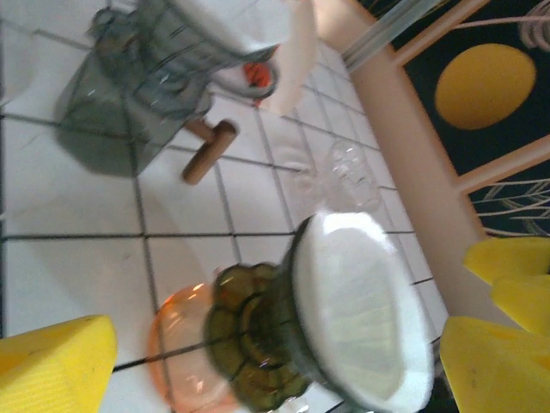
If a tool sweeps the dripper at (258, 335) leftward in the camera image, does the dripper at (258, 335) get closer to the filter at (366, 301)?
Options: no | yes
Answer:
no
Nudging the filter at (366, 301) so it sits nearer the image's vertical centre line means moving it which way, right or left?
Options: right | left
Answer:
left
